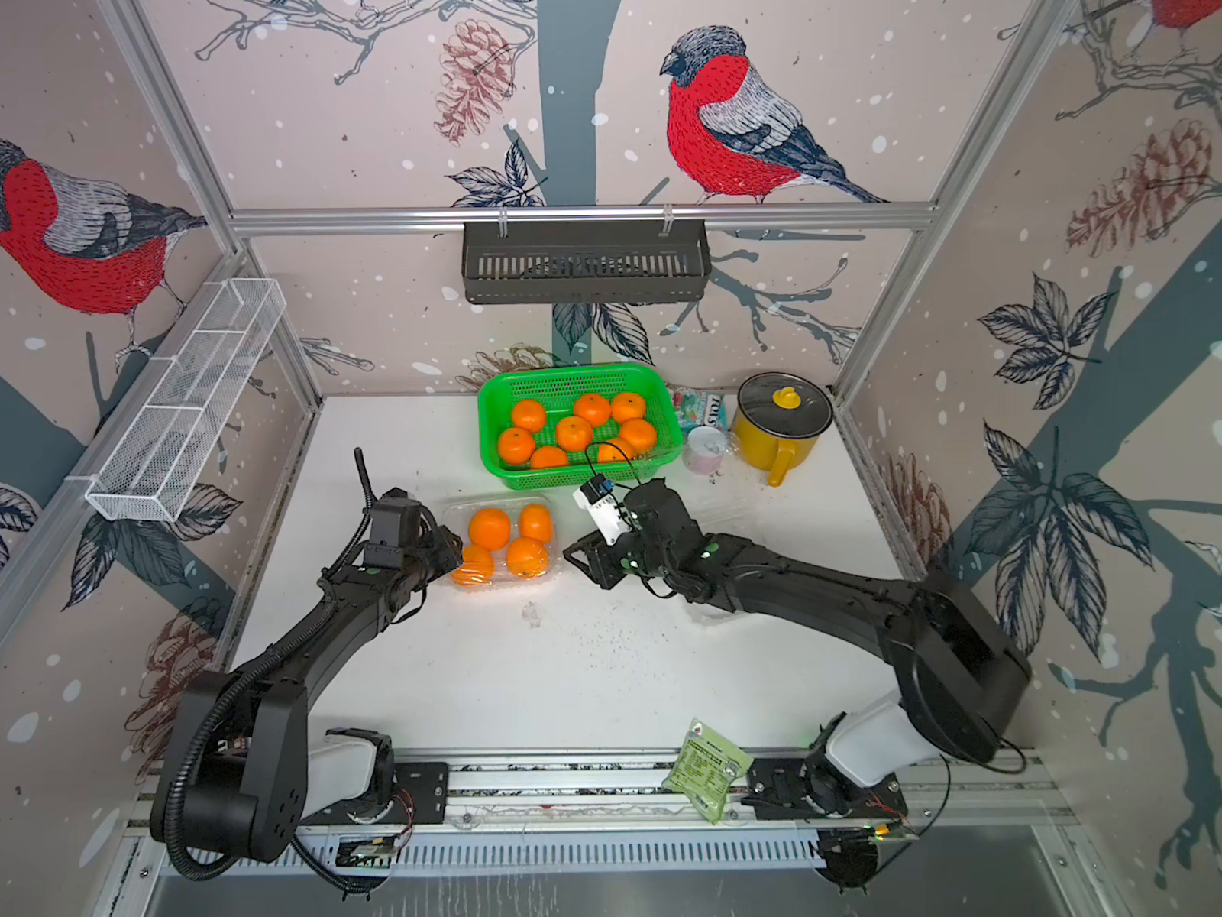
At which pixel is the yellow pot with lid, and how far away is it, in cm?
(780, 416), 102.6 cm
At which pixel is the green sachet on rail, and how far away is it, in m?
(700, 772), 0.754 m
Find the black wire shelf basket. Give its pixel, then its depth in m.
(510, 262), 1.078 m
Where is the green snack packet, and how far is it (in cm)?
(698, 406), 116.0 cm
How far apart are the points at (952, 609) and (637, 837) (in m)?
0.51
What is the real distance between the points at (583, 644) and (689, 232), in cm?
70.1
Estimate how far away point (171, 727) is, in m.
0.82
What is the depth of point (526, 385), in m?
1.15
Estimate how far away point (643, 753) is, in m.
0.79
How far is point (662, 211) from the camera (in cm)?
92.9
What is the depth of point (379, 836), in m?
0.72
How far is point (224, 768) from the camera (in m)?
0.41
